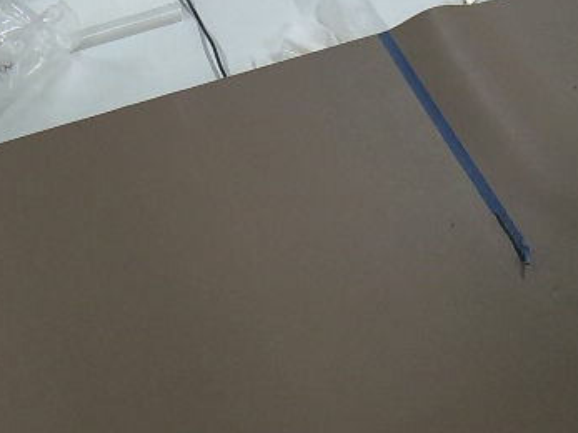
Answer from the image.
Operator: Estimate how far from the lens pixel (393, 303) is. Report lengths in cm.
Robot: 54.2
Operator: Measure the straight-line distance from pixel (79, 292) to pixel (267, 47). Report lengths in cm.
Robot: 37.9
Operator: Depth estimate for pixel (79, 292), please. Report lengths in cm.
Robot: 53.9
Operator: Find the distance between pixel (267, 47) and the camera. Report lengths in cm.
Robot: 81.5
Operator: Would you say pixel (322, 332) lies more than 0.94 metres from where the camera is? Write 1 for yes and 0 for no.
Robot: 0
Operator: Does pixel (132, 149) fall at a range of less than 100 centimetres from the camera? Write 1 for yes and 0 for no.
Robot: 1
